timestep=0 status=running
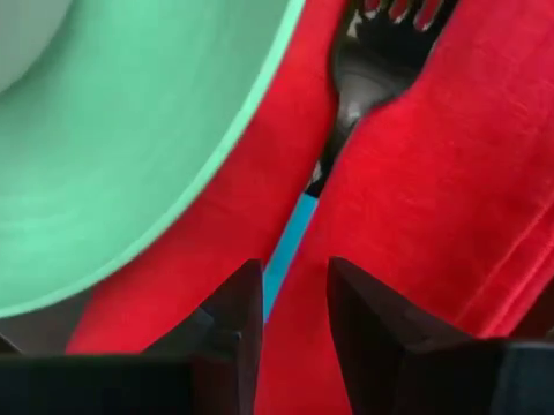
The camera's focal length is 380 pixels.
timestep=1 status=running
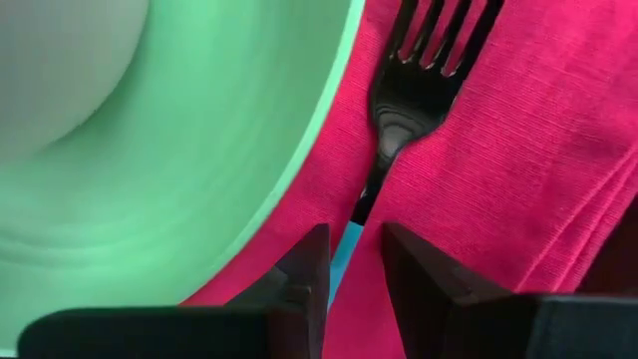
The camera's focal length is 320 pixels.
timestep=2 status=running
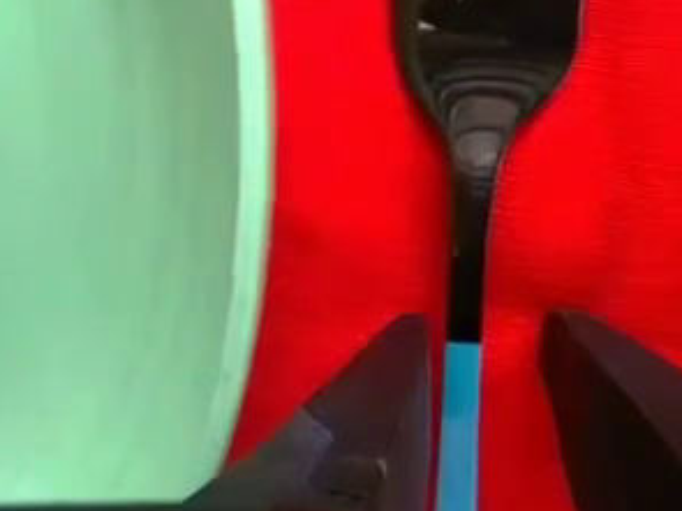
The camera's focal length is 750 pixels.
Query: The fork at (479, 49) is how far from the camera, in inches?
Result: 3.8
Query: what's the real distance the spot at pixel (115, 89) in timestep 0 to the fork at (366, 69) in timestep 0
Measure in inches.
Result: 3.0
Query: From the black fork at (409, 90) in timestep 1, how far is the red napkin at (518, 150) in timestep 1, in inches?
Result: 1.5
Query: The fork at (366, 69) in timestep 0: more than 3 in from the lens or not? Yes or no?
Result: Yes
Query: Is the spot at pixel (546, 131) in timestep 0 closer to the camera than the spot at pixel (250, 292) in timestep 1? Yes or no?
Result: No
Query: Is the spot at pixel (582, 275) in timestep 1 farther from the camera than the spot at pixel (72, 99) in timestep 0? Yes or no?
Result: No
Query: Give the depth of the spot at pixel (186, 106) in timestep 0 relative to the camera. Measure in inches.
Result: 4.3
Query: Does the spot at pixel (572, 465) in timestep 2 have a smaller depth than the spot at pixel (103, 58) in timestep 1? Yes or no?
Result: Yes
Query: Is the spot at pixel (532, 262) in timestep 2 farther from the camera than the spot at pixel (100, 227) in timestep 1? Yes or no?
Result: No
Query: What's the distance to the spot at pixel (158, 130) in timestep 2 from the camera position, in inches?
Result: 4.3
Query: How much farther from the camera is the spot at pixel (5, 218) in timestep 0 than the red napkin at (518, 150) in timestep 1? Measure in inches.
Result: 1.2
